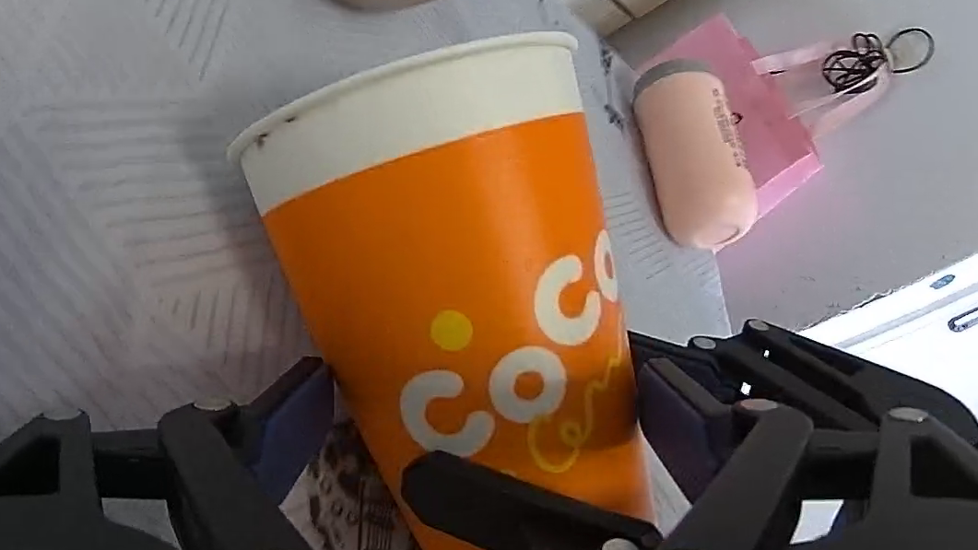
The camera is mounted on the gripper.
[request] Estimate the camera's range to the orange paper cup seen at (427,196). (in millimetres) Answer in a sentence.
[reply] The camera sees the orange paper cup seen at (427,196) at a depth of 125 mm.
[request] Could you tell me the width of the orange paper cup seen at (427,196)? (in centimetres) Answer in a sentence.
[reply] The physical width of the orange paper cup seen at (427,196) comes out to 6.6 cm.
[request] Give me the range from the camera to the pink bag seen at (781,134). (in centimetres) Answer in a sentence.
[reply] From the lens, the pink bag seen at (781,134) is about 86.1 cm away.
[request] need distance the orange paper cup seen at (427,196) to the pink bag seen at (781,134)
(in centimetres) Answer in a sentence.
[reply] Taking depth into account, the orange paper cup seen at (427,196) and the pink bag seen at (781,134) are 85.1 cm apart.
